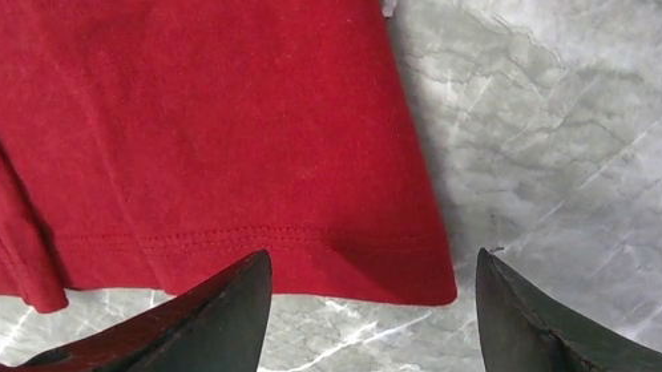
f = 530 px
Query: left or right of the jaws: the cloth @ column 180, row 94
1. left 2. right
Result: 1
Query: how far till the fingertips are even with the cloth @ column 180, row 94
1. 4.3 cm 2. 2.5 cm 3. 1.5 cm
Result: 1
